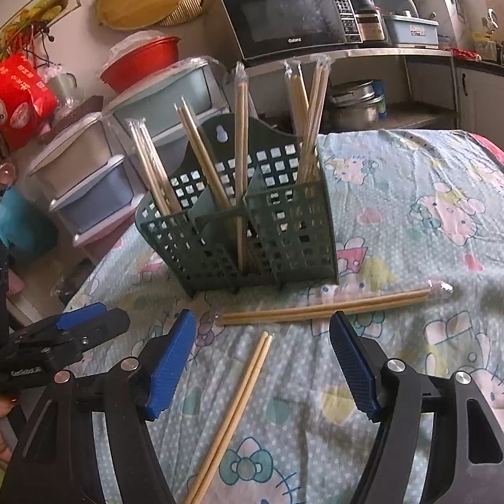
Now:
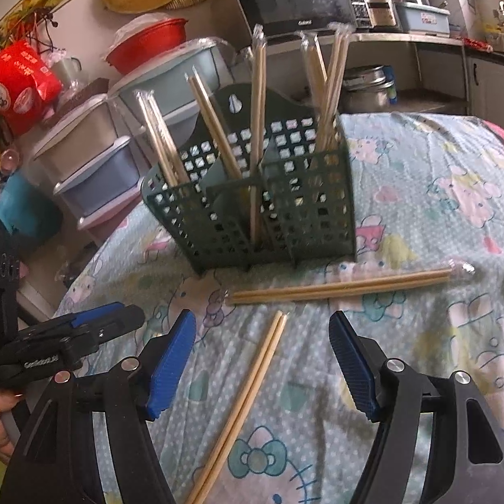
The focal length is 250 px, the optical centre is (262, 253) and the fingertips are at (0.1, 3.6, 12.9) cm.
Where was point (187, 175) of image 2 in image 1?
[178, 201]
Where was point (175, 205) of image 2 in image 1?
[166, 232]
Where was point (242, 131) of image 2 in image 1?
[229, 160]
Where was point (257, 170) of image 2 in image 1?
[242, 202]
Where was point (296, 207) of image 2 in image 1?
[279, 235]
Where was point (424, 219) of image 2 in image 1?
[405, 239]
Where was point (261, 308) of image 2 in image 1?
[249, 328]
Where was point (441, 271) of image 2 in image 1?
[419, 291]
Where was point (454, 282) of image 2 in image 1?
[433, 301]
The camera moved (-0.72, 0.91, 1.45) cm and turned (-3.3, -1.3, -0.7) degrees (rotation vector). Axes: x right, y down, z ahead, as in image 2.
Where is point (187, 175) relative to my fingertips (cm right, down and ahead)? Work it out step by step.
In image 1: (178, 201)
Lens distortion: too large to triangulate
Estimated depth ≈ 24.9 cm
Right of the camera ≈ -8.0 cm
Down from the camera ≈ -8.3 cm
From the fingertips = (right, down, depth) − fingertips = (-8.0, -8.3, 24.9) − (0.1, 3.6, 12.9) = (-8.1, -11.9, 12.0) cm
Between the fingers? no
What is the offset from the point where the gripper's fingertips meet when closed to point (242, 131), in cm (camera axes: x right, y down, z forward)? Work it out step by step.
In image 1: (229, 160)
Lens distortion: too large to triangulate
Estimated depth ≈ 21.9 cm
Right of the camera ≈ -1.9 cm
Down from the camera ≈ -11.7 cm
From the fingertips = (right, down, depth) − fingertips = (-1.9, -11.7, 21.9) − (0.1, 3.6, 12.9) = (-2.0, -15.3, 9.0) cm
Between the fingers? no
